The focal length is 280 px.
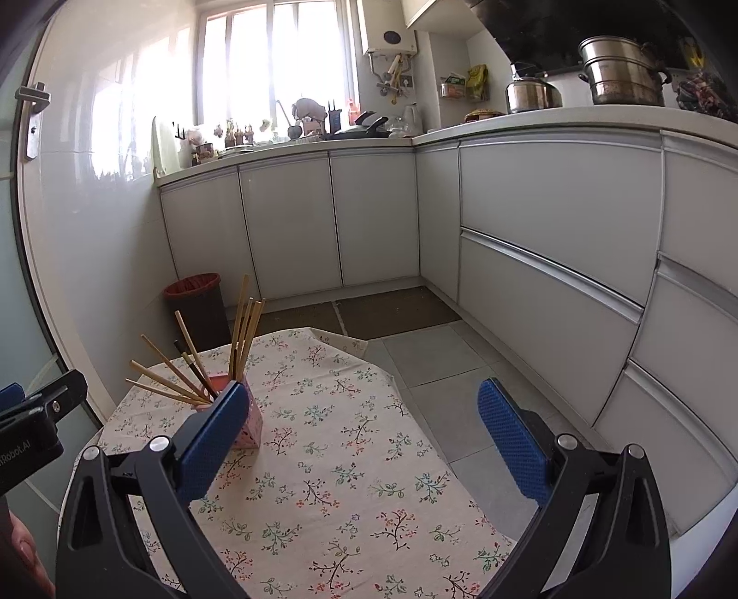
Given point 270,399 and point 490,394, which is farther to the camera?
point 270,399

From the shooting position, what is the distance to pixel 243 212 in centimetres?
111.5

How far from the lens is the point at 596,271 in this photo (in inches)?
17.55

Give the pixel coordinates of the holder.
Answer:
[251, 425]

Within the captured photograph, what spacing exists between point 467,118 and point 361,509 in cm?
152.4

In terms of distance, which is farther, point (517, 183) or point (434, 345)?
point (434, 345)

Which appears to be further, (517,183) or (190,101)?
(190,101)

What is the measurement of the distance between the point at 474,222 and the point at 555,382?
57.0 centimetres

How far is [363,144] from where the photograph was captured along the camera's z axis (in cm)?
111.1

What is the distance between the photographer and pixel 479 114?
41.57 inches

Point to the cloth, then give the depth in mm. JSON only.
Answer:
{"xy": [346, 460], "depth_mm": 351}

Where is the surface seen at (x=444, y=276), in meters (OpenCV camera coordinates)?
(0.348, -0.121, 1.189)

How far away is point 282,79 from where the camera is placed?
54.36 inches

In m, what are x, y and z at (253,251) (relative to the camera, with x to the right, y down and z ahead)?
(-0.496, -0.239, 1.202)

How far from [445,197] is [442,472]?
0.98 meters

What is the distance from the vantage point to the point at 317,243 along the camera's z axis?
4.136 feet

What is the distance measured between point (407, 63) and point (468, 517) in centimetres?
212.8

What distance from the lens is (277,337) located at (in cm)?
63.3

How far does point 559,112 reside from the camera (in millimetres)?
388
